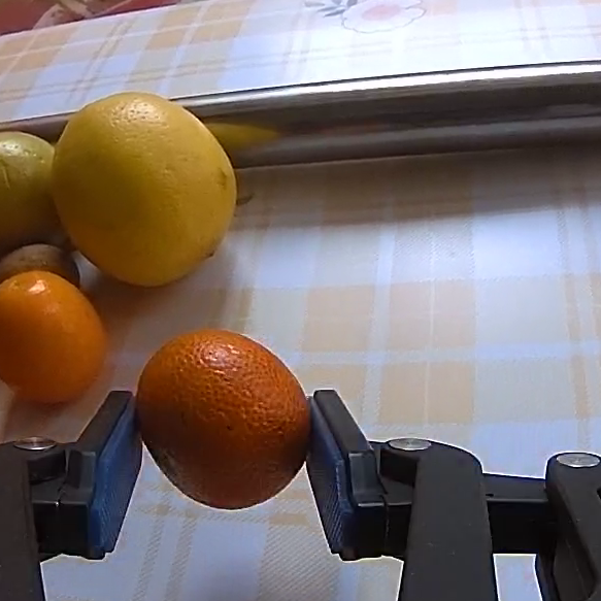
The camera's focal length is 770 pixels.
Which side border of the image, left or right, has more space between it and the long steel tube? left
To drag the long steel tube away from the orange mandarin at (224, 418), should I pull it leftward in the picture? no
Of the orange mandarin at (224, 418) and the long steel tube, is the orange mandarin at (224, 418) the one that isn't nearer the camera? no
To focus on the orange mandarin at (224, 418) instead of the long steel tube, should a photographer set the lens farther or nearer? nearer
